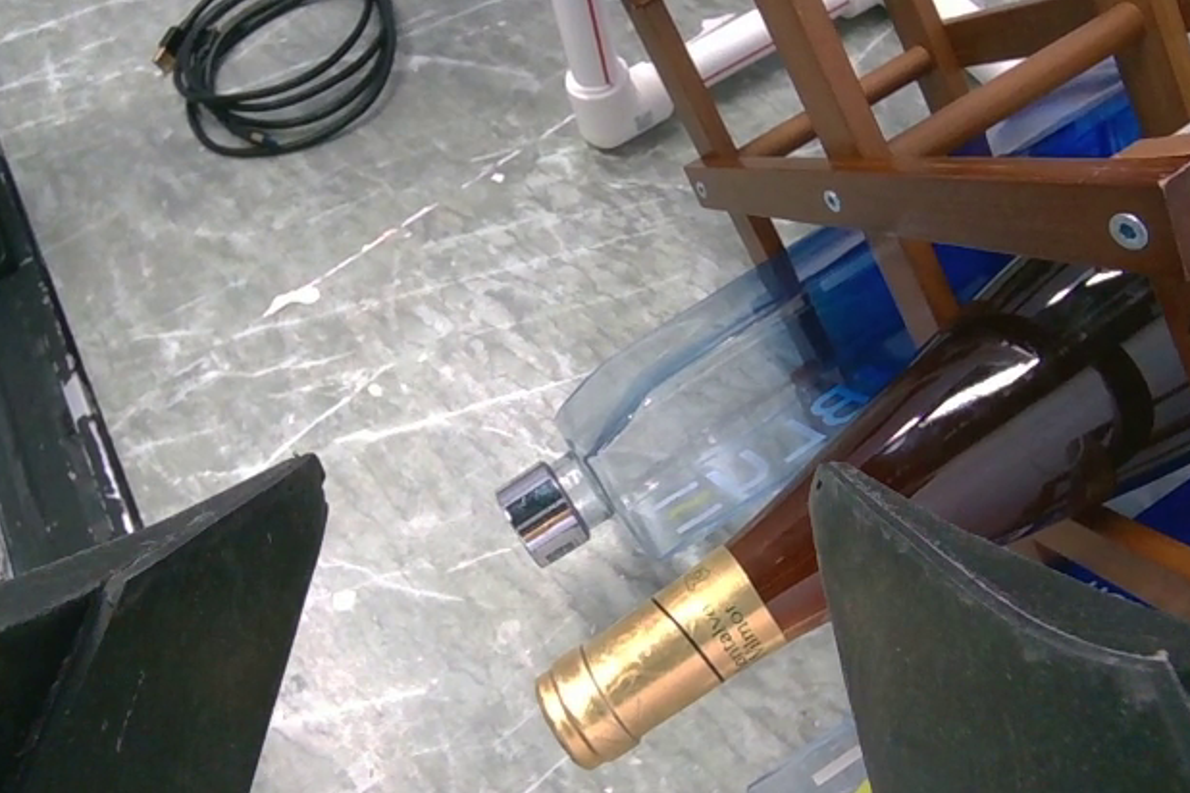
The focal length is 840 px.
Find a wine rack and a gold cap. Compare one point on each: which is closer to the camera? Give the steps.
Wine rack: at (1160, 218), depth ≈ 14.3 cm
Gold cap: at (696, 632), depth ≈ 20.8 cm
Comparison: 14.3 < 20.8
Closer to the camera: wine rack
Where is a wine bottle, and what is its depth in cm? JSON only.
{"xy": [1036, 414], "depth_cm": 20.6}
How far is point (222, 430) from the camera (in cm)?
43.6
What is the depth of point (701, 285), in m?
0.423
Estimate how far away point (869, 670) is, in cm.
11.7
